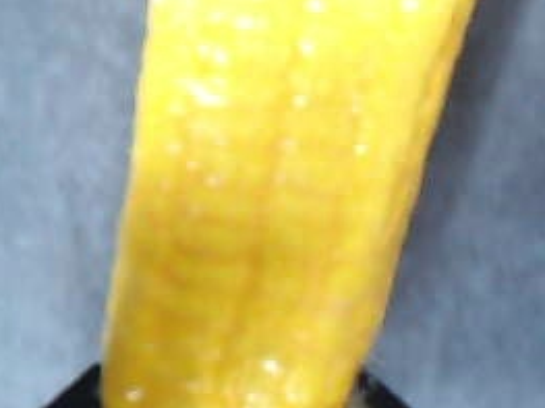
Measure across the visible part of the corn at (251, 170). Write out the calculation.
True size ~ 3.4 cm
Edge pixels: (131, 157), (417, 189)
Apparent size = sqrt((417 - 131)**2 + (189 - 157)**2) = 288 px
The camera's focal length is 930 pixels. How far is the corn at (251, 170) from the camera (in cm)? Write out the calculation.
Distance = focal length * true size / apparent size = 930 * 3.4 / 288 = 11.0 cm
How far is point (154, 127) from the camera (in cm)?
10.5
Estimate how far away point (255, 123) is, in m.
0.101
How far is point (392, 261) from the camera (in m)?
0.112
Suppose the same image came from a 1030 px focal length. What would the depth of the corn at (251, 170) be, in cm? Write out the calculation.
Distance = focal length * true size / apparent size = 1030 * 3.4 / 288 = 12.2 cm
